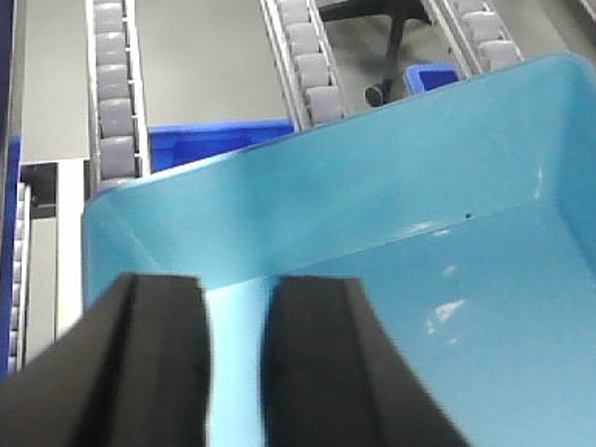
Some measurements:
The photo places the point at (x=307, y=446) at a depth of 3.2 inches.
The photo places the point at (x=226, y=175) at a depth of 14.9 inches.
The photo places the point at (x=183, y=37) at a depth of 70.2 inches.
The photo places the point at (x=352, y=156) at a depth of 15.5 inches.
